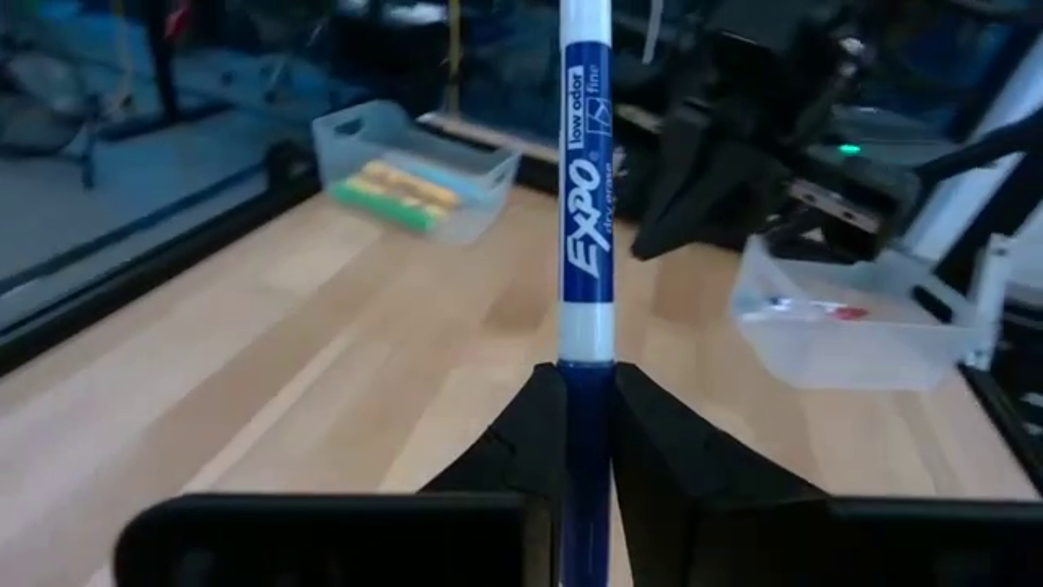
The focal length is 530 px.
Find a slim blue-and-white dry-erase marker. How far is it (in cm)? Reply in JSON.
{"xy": [584, 315], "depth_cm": 10.4}
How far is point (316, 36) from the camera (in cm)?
298.7
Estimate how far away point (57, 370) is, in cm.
33.3
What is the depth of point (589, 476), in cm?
9.7
